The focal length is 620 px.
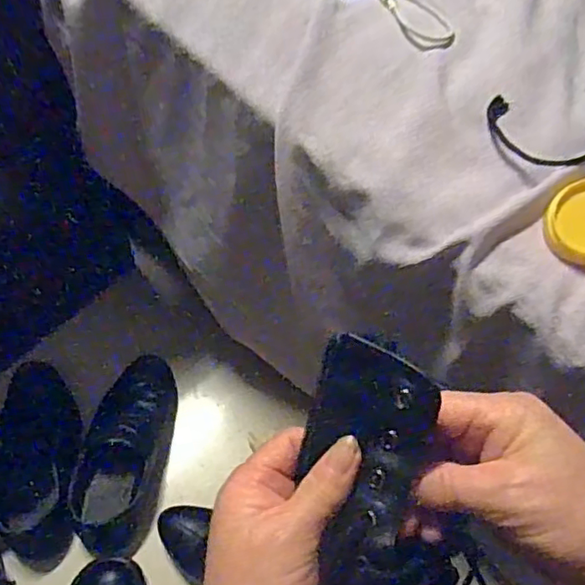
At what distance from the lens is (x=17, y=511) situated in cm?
72.8

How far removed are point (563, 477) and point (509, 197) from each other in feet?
0.822

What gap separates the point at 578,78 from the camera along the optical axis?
504 millimetres

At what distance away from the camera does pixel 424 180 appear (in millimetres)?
474

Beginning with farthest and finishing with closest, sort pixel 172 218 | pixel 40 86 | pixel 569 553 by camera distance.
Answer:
pixel 40 86 → pixel 172 218 → pixel 569 553

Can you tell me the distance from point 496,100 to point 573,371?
0.653 feet

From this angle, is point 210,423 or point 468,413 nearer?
point 468,413

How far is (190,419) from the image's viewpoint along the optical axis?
2.852 feet

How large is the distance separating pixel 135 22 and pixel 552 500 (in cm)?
51.1

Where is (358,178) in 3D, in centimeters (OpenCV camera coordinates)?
(4.7, -7.7, 48.5)

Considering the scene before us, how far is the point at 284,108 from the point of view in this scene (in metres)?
0.511

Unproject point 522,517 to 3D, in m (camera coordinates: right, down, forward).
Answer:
(0.095, 0.094, 0.248)

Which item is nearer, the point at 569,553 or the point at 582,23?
the point at 569,553

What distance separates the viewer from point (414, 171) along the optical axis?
47.8 cm

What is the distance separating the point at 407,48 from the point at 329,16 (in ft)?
0.207

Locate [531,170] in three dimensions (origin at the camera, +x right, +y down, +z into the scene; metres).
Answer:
(0.162, -0.077, 0.462)

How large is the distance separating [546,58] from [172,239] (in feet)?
1.390

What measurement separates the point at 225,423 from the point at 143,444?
0.133 m

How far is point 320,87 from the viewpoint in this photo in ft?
1.658

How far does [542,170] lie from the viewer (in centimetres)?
46.0

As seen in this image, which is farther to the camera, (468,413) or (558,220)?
(558,220)

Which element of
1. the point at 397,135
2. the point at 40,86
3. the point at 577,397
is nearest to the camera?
the point at 577,397

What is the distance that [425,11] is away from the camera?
1.739 ft
